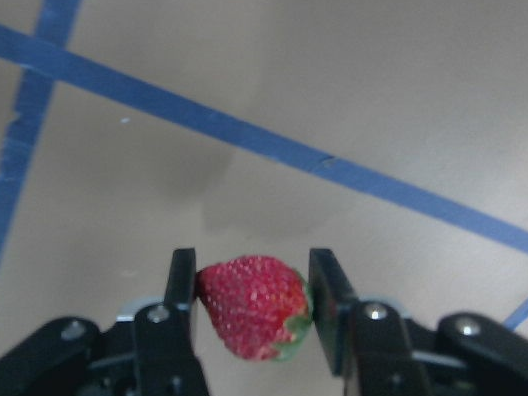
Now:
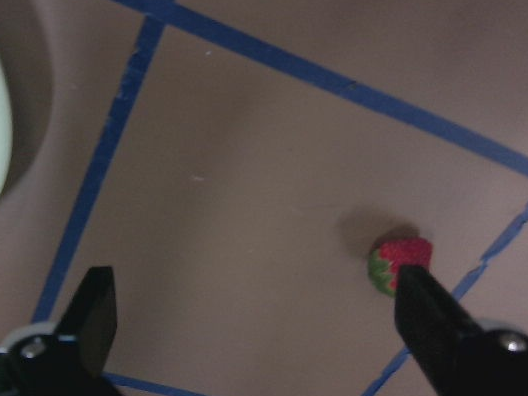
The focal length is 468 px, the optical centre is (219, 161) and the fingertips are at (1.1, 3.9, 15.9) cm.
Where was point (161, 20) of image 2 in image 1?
[48, 75]
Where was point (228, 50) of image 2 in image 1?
[153, 116]
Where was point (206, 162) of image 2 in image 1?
[134, 257]
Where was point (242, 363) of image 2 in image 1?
out of view
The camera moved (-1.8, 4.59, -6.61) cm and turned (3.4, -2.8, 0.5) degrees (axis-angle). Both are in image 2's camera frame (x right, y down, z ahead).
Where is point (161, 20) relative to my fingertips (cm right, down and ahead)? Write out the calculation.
Same point in image 1: (48, 75)
Lens distortion: small
Corrected for the turn = (48, 75) rotated by (-3.4, 2.8, -0.5) degrees = (74, 106)
Shift in x = 74 - 161 = -87 px
Pixels from centre = 74 - 219 = -145 px
Depth = (focal length * move right - pixels from centre * move ahead) / shift = (468 * (-1.8) - (-145) * (-6.61)) / (-87) = (-842.4 - 958.45) / (-87) = -1800.85 / (-87) = 20.7 cm
Right of the camera = (x - centre x) * depth / focal length = (161 - 219) * 20.7 / 468 = -2.6 cm
Down from the camera = (y - centre y) * depth / focal length = (20 - 161) * 20.7 / 468 = -6.2 cm
Offset = (right, down, depth) - fingertips = (-2.6, -6.2, 20.7) - (1.1, 3.9, 15.9) = (-3.7, -10.1, 4.8) cm
Is that point where the fingertips would close? no
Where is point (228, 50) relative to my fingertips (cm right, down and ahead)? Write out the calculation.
Same point in image 1: (153, 116)
Lens distortion: small
Corrected for the turn = (153, 116) rotated by (-3.4, 2.8, -0.5) degrees = (176, 145)
Shift in y = 145 - 50 = 95 px
Pixels from centre = 145 - 161 = -16 px
Depth = (focal length * move down - pixels from centre * move ahead) / shift = (468 * 4.59 - (-16) * (-6.61)) / 95 = (2148.12 - 105.76) / 95 = 2042.36 / 95 = 21.5 cm
Right of the camera = (x - centre x) * depth / focal length = (228 - 219) * 21.5 / 468 = 0.4 cm
Down from the camera = (y - centre y) * depth / focal length = (50 - 161) * 21.5 / 468 = -5.1 cm
Offset = (right, down, depth) - fingertips = (0.4, -5.1, 21.5) - (1.1, 3.9, 15.9) = (-0.7, -9.0, 5.6) cm
Is that point where the fingertips would close? no
